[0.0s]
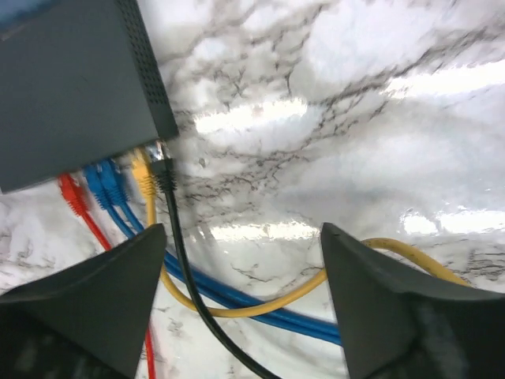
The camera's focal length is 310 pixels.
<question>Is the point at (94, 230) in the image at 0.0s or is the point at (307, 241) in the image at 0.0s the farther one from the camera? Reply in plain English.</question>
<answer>The point at (94, 230) in the image at 0.0s is further away.</answer>
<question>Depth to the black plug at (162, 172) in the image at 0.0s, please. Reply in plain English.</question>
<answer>I'd estimate 203 mm.</answer>
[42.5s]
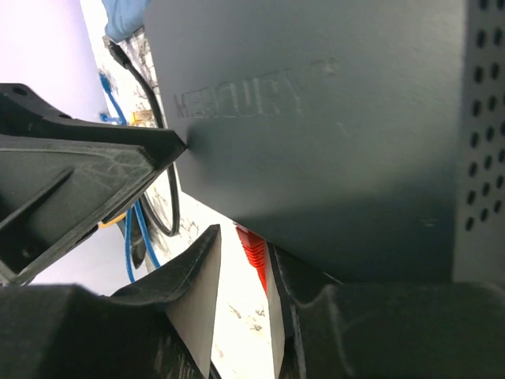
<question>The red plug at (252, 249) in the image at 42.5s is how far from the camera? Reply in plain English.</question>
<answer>Its depth is about 147 mm.</answer>
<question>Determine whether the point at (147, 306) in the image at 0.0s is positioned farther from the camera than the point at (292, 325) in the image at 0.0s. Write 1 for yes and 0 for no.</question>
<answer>0</answer>
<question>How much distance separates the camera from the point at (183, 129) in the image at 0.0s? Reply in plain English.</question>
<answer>Depth: 210 mm.</answer>
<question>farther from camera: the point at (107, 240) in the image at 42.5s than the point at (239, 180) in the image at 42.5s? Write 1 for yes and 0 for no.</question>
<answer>1</answer>
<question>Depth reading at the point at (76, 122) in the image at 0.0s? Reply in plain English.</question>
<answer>The point at (76, 122) in the image at 0.0s sits about 205 mm away.</answer>
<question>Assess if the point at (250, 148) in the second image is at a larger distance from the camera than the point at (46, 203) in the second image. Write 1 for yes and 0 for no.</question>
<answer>0</answer>
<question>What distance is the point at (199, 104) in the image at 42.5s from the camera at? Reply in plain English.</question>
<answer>130 mm from the camera.</answer>
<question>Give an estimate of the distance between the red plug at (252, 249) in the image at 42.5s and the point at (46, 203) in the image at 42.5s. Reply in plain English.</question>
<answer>I get 97 mm.</answer>
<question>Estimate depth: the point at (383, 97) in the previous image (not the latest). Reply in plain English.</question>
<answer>The point at (383, 97) in the previous image (not the latest) sits about 168 mm away.</answer>
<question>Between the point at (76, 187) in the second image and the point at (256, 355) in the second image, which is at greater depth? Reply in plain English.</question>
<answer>Looks like the point at (256, 355) in the second image.</answer>
